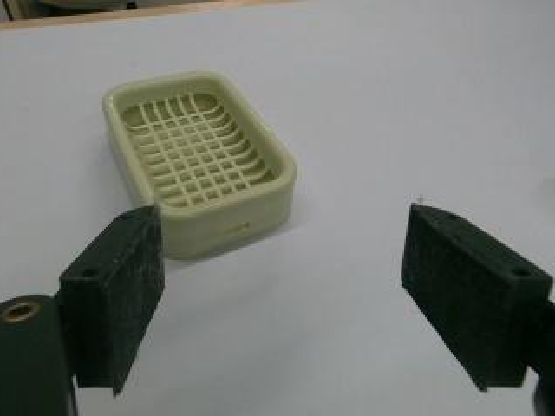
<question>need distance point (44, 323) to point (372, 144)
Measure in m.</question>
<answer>0.254m.</answer>
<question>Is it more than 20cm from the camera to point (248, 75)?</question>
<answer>Yes.</answer>
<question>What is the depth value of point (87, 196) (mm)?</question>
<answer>210mm.</answer>
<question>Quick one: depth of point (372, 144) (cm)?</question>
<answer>28.0cm.</answer>
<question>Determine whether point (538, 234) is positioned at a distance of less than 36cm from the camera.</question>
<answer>Yes.</answer>
